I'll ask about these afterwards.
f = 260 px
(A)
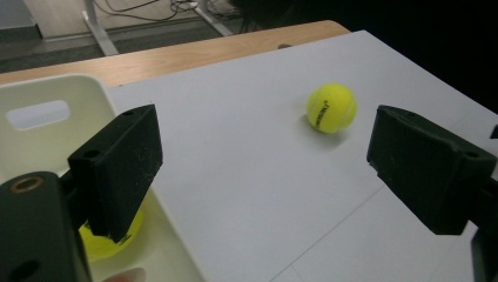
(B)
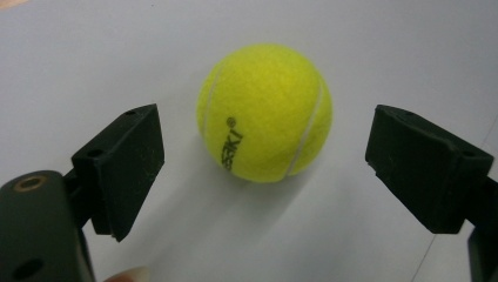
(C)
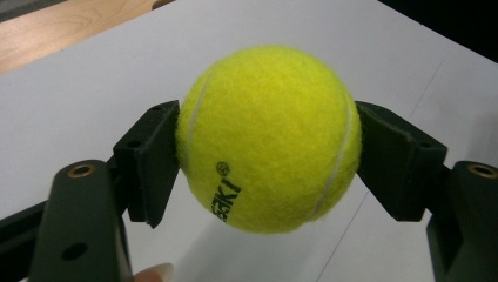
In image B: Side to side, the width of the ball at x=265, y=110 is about 6.0 centimetres.
